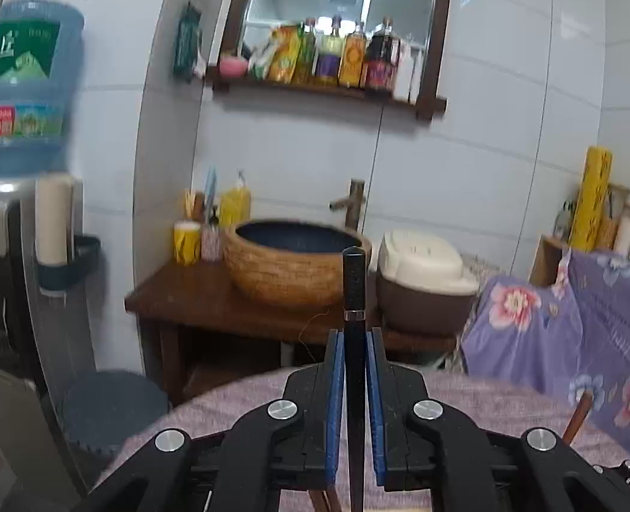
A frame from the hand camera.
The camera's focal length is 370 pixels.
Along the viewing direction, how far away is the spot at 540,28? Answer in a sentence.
The spot at 540,28 sits 0.956 m from the camera.
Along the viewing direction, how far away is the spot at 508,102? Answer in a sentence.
The spot at 508,102 sits 1.056 m from the camera.
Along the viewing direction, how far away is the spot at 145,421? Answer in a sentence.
The spot at 145,421 sits 0.731 m from the camera.
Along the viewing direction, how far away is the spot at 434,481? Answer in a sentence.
The spot at 434,481 sits 0.062 m from the camera.
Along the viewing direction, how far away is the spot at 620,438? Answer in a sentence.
The spot at 620,438 sits 0.558 m from the camera.
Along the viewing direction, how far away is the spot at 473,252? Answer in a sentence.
The spot at 473,252 sits 1.218 m from the camera.
